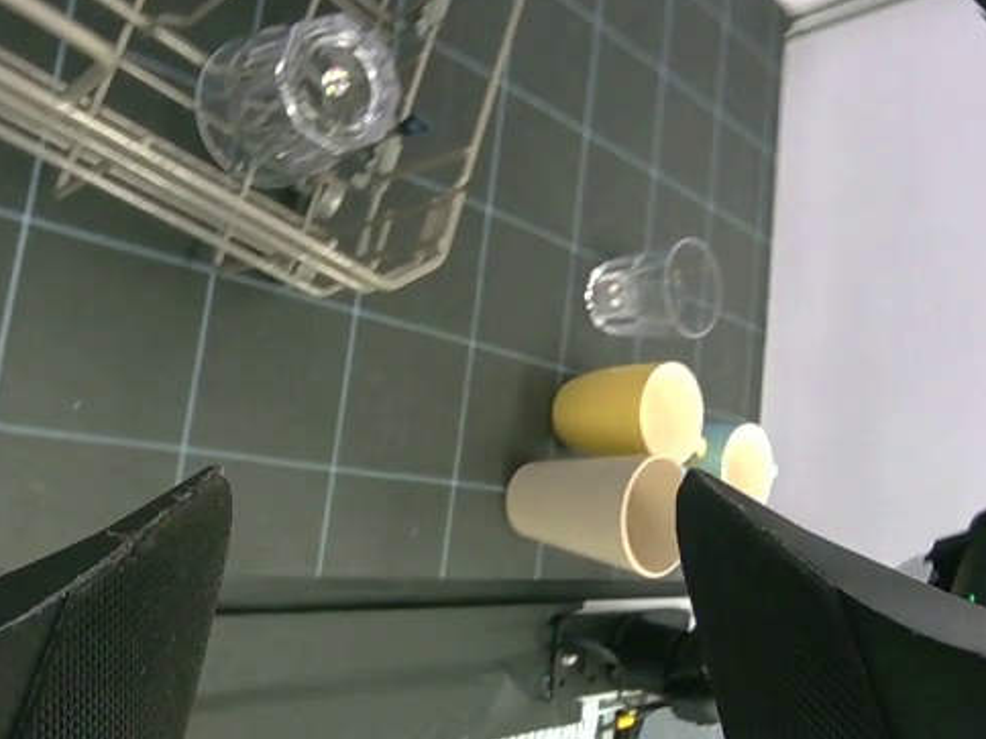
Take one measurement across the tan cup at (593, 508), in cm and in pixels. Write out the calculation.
Real size ≈ 7.2 cm
Endpoints: (593, 459), (593, 558)
Size in pixels = 558 - 459 = 99 px
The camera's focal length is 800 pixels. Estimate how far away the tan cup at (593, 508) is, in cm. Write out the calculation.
Depth = focal length · real size / size in pixels = 800 · 7.2 / 99 = 58.2 cm
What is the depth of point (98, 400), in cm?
43.8
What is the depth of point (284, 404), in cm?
51.5
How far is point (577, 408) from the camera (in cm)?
65.6
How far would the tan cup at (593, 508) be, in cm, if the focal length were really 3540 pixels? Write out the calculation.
Depth = focal length · real size / size in pixels = 3540 · 7.2 / 99 = 257.5 cm
